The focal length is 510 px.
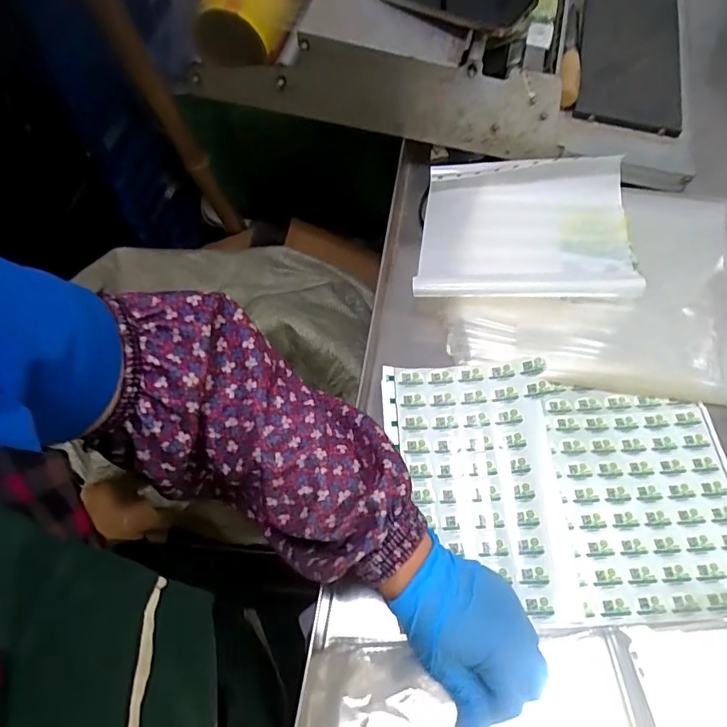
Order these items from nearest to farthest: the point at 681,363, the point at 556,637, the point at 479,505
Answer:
the point at 556,637 → the point at 479,505 → the point at 681,363

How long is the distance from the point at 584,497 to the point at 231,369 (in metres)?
0.305

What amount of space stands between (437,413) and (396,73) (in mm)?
426

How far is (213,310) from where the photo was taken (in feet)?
1.030

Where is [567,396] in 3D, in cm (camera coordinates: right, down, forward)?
(19.1, 3.1, 47.9)

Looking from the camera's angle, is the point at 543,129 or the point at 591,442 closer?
the point at 591,442

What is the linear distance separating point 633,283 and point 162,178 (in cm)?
84.0

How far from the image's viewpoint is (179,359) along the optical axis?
0.970ft

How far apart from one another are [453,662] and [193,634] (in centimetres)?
17.2

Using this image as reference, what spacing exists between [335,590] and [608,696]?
0.207m

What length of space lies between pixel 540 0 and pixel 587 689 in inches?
26.97

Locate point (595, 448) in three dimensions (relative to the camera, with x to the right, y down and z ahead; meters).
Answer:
(0.204, 0.074, 0.450)

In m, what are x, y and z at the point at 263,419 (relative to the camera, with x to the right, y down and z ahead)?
(-0.061, 0.034, 0.314)

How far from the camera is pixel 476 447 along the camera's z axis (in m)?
0.439

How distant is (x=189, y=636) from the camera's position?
0.218m

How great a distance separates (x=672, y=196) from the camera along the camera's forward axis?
23.51 inches

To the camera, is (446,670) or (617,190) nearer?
(446,670)

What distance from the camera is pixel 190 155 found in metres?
0.768

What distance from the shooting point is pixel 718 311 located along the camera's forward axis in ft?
1.671

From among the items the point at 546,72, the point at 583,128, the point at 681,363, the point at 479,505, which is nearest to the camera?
the point at 479,505

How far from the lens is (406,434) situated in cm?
44.2

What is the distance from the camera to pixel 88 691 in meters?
0.156

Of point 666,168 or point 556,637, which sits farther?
point 666,168
